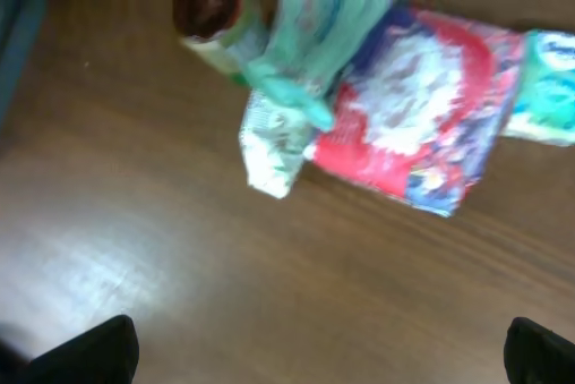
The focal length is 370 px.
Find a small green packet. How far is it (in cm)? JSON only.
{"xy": [558, 74], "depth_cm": 25.7}
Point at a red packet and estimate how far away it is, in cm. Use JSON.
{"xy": [417, 119], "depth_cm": 25.3}
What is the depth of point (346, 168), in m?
0.272
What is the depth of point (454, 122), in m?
0.247
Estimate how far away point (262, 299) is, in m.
0.338
